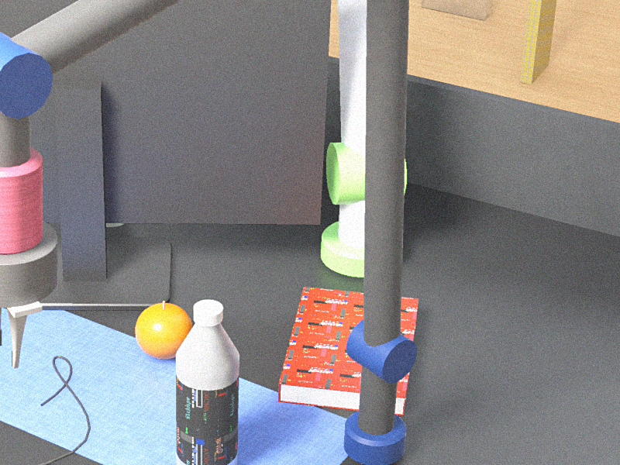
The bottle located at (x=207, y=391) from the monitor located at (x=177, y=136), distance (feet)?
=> ~1.4 feet
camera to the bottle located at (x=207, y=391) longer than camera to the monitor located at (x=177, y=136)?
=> no
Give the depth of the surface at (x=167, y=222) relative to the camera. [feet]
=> ~6.5 feet
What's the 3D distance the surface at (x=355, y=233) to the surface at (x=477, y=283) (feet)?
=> ~0.6 feet
